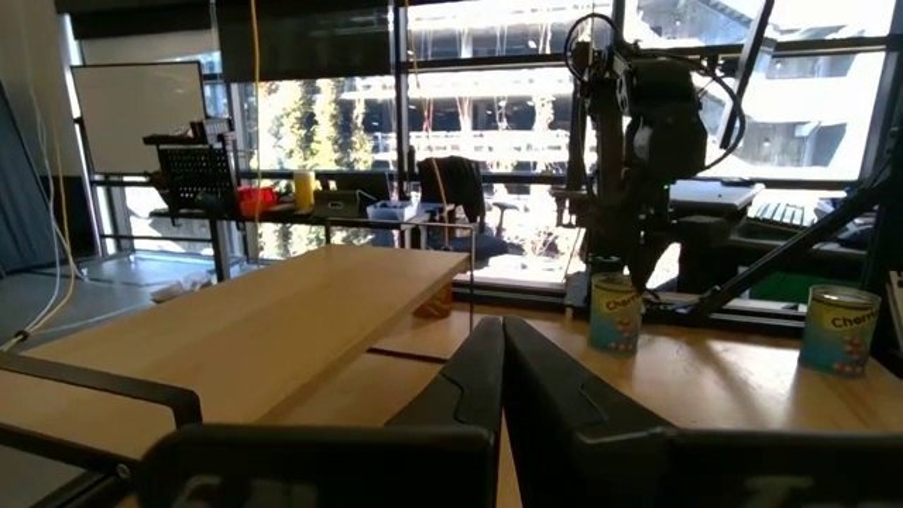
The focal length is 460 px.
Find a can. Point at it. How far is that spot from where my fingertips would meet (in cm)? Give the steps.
Where the fingertips would meet: pixel (497, 338), depth ≈ 11.0 cm
Can: pixel (614, 315), depth ≈ 61.8 cm
Forward = object depth - fingertip depth = 61.8 - 11.0 = 50.8 cm
Right of the fingertips ≈ 20.5 cm
Down from the fingertips ≈ 5.9 cm
Distance = sqrt(forward^2 + right^2 + down^2) = sqrt(50.8^2 + 20.5^2 + 5.9^2) = 55.1 cm
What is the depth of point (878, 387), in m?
0.542
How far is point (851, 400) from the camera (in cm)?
51.3
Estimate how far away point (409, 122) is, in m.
3.126
